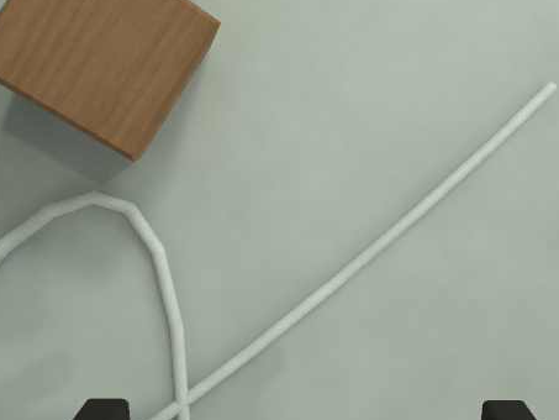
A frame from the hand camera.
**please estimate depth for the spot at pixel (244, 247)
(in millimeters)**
168 mm

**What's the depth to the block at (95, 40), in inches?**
4.5 in

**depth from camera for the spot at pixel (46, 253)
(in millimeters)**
155 mm

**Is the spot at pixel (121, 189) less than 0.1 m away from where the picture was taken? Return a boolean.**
false

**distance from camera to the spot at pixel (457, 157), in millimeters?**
179 mm

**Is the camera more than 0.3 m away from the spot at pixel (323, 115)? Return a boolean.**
false

